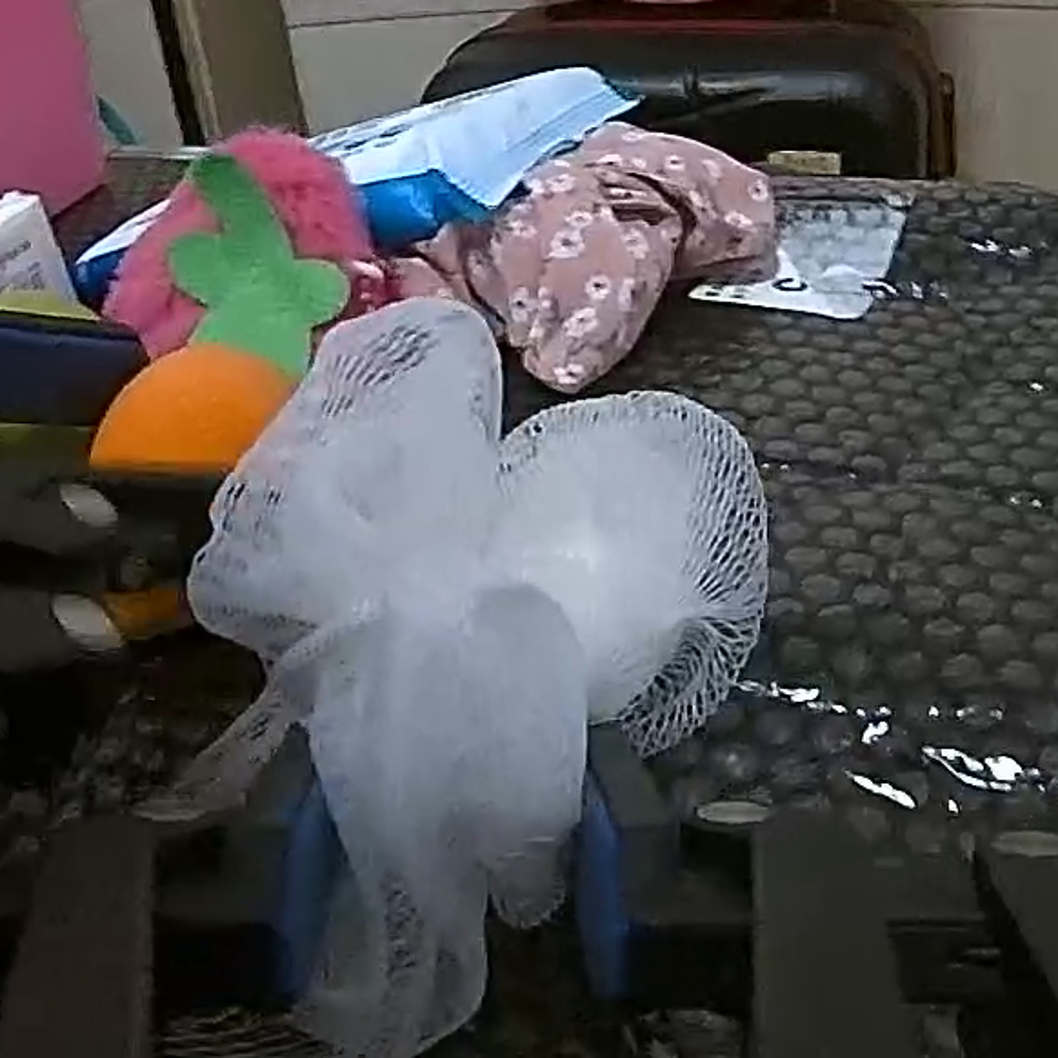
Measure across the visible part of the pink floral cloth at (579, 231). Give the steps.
Actual span ~ 4.0 cm
Endpoints: (539, 168), (643, 330)
Apparent span = sqrt((643 - 539)**2 + (330 - 168)**2) = 193 px
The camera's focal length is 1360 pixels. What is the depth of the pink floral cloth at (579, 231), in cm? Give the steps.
Distance = focal length * actual span / apparent span = 1360 * 4.0 / 193 = 28.2 cm
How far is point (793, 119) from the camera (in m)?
0.84
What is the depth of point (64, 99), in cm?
39.9
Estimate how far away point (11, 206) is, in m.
0.29
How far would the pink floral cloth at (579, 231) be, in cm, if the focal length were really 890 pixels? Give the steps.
Distance = focal length * actual span / apparent span = 890 * 4.0 / 193 = 18.4 cm
